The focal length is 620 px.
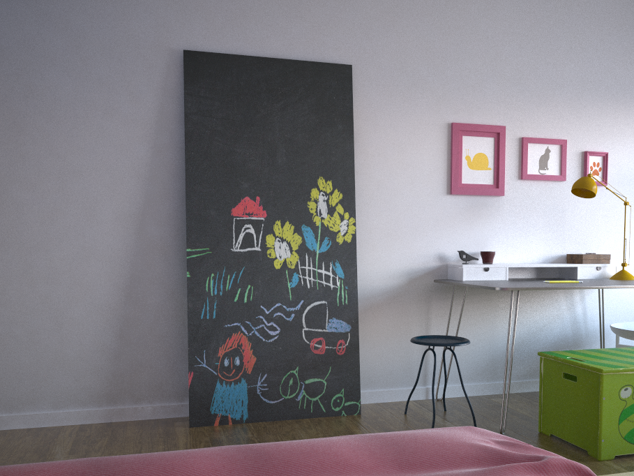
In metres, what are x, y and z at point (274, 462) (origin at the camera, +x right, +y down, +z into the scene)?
(-0.10, 0.51, 1.37)

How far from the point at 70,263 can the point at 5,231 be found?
35 centimetres

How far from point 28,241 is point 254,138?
130 centimetres

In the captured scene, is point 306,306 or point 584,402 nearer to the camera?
point 584,402

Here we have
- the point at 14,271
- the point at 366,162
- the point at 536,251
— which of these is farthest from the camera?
the point at 536,251

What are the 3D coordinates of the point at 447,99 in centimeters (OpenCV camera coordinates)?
(81, -85, 387)

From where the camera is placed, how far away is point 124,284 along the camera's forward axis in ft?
11.0

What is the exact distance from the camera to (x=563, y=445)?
2.89m

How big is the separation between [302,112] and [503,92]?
1.35 m

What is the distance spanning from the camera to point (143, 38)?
11.2 ft

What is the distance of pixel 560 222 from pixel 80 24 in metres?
3.10

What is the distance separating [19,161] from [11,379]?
1126 millimetres

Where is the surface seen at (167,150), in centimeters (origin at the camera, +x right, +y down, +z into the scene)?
(-82, -47, 343)

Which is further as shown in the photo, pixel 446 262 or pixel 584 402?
pixel 446 262

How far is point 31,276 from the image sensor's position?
324 cm

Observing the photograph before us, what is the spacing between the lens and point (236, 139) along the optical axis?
136 inches

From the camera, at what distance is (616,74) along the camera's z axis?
4.19 metres

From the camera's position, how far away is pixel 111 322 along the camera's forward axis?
10.9 feet

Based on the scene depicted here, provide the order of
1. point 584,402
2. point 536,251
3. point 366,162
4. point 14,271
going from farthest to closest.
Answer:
point 536,251, point 366,162, point 14,271, point 584,402

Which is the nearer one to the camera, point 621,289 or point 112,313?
point 112,313

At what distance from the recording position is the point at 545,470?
1322 millimetres

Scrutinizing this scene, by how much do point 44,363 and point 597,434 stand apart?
2759 millimetres

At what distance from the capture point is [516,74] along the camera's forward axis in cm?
399
